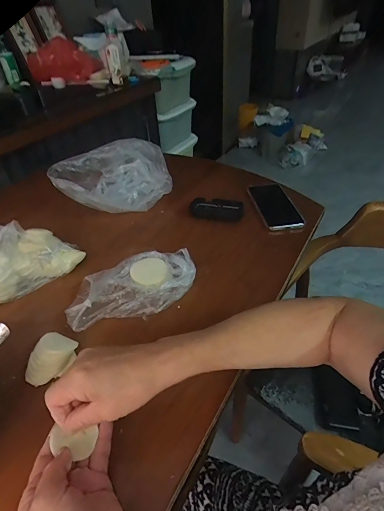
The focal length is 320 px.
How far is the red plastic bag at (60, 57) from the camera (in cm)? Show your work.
Opposite edges: (27, 62), (102, 63)
Physical size parallel to the image plane ≈ 26.6 cm
Size in the image = √((102 - 27)² + (63 - 62)²) = 75 px
Distance from the camera = focal length · physical size / size in the image = 320 · 26.6 / 75 = 113.5 cm
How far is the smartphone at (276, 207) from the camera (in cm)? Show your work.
Opposite edges: (248, 187), (304, 225)
Physical size parallel to the image plane ≈ 14.3 cm
Size in the image = √((304 - 248)² + (225 - 187)²) = 68 px
Distance from the camera = focal length · physical size / size in the image = 320 · 14.3 / 68 = 67.3 cm
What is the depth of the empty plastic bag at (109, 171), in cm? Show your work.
Opposite edges: (54, 186), (160, 148)
Physical size parallel to the image plane ≈ 23.5 cm
Size in the image = √((160 - 54)² + (186 - 148)²) = 113 px
Distance from the camera = focal length · physical size / size in the image = 320 · 23.5 / 113 = 66.5 cm
